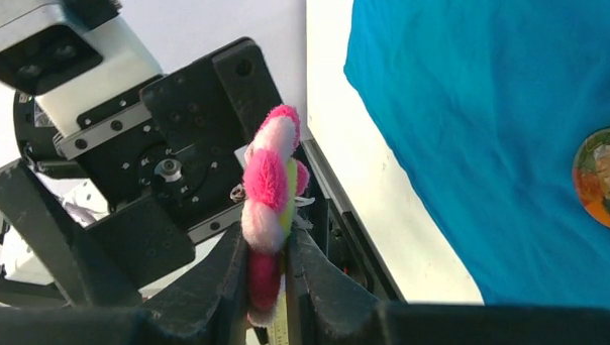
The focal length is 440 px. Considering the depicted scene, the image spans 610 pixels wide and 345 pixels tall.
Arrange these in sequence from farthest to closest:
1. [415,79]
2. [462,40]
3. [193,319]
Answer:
1. [415,79]
2. [462,40]
3. [193,319]

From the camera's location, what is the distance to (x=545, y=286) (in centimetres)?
24.3

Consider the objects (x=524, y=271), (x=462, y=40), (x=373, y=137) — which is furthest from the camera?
(x=373, y=137)

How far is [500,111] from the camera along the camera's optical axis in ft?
0.86

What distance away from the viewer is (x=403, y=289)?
0.45 metres

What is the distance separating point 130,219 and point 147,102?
0.07 metres

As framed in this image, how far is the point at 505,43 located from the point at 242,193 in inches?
6.71

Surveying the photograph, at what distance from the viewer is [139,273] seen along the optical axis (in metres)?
0.24

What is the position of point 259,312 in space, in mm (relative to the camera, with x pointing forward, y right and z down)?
(124, -13, 40)

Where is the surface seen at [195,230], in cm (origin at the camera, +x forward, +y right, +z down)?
(24.8, -6.3, 3.3)

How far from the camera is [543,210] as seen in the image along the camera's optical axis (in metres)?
0.23

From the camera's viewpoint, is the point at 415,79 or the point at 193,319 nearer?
the point at 193,319

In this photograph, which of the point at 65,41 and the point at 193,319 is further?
the point at 65,41

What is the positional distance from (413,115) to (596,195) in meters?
0.19

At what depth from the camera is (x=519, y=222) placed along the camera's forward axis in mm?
257

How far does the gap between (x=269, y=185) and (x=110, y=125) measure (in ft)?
0.42

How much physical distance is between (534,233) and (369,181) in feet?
0.91

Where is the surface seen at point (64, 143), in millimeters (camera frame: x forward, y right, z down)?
(206, -118, -14)

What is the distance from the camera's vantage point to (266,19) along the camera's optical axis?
2.424ft

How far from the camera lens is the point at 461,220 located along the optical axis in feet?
1.06

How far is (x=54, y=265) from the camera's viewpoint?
0.639ft

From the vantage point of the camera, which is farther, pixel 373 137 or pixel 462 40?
pixel 373 137

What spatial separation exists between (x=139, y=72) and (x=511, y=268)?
0.783 ft
